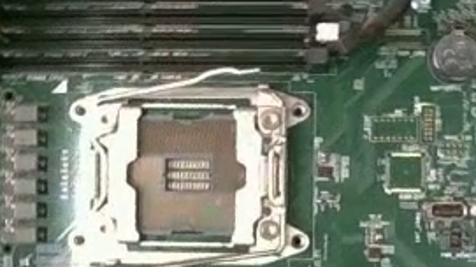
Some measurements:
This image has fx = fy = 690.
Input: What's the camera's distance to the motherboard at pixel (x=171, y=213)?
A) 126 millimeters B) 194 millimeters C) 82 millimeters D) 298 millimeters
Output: D
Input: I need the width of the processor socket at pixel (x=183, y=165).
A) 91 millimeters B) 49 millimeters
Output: A
